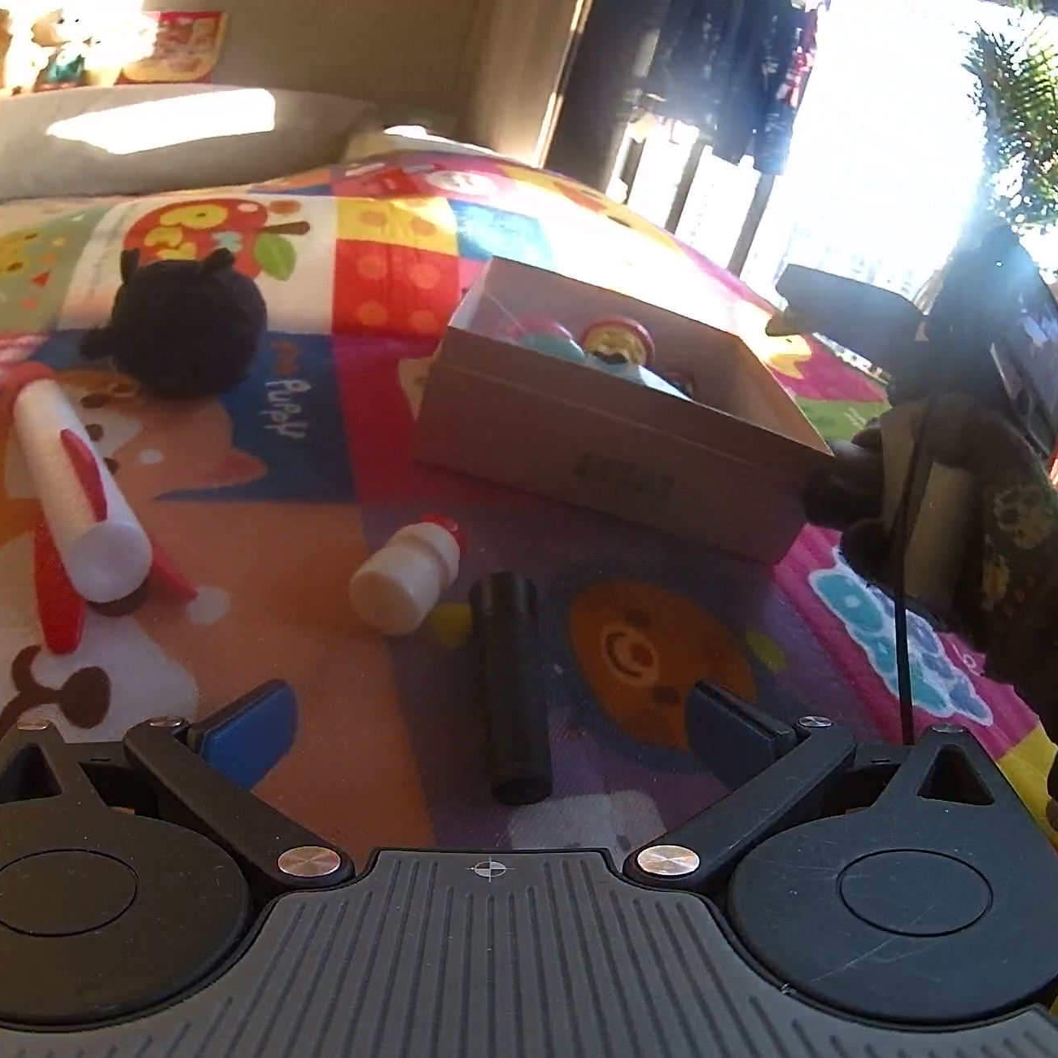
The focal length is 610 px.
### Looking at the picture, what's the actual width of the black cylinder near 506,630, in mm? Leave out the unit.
20

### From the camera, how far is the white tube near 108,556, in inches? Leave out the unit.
6.1

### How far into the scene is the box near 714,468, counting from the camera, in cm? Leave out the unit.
26.6

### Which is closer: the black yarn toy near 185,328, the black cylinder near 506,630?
black cylinder

